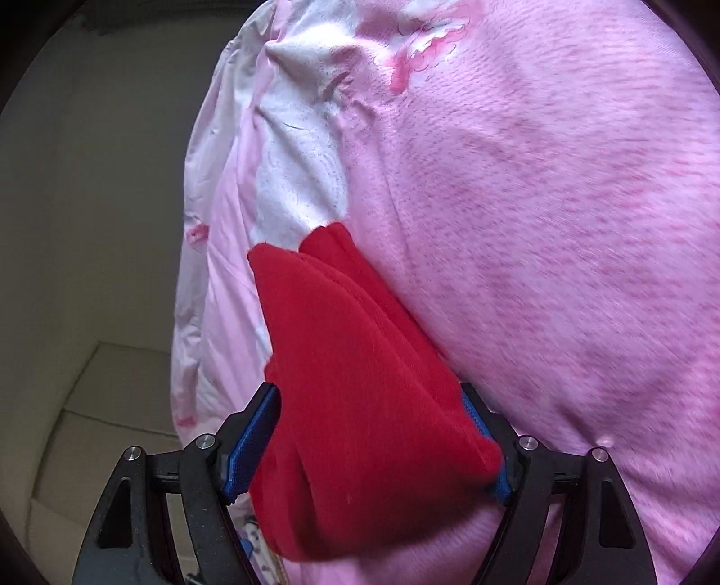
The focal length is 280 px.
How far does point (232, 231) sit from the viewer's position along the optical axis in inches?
14.55

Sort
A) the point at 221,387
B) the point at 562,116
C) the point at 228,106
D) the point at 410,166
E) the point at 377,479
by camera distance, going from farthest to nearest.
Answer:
1. the point at 221,387
2. the point at 228,106
3. the point at 410,166
4. the point at 377,479
5. the point at 562,116

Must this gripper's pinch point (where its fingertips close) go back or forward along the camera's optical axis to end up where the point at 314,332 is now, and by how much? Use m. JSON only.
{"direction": "back", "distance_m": 0.025}

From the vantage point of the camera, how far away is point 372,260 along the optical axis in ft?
0.456

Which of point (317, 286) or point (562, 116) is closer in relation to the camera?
point (562, 116)

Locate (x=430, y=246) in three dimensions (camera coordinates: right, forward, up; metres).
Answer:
(0.025, 0.098, 0.023)

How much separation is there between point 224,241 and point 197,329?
361mm

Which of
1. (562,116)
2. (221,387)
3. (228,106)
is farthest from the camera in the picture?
(221,387)

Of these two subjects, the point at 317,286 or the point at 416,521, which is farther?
the point at 317,286

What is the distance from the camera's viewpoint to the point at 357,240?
15.3cm

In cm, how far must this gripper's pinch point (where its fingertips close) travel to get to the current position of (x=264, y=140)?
25.2

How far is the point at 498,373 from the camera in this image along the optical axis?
0.245 ft

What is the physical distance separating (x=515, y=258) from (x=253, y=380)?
41.8cm

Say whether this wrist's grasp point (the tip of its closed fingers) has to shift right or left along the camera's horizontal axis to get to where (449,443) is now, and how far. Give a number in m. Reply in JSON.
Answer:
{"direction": "right", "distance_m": 0.023}

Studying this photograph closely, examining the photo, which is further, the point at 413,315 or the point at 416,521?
the point at 413,315

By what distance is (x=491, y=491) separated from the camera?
0.208 ft

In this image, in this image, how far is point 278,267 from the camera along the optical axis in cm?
13.0

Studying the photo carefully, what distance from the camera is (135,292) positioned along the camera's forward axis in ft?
6.111

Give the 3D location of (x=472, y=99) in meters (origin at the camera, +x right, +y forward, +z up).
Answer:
(0.038, 0.070, 0.072)

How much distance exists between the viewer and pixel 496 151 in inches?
2.64

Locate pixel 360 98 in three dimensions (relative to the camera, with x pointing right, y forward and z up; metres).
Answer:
(-0.002, 0.132, 0.126)

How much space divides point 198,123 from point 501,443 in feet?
2.239

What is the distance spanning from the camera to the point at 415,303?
0.361 feet

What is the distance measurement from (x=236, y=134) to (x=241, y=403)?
54.7 cm

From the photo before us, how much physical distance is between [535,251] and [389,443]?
67mm

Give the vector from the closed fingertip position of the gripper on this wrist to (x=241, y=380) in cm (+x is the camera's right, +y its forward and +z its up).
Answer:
(-20.5, 29.3, -8.4)

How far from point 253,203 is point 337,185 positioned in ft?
0.452
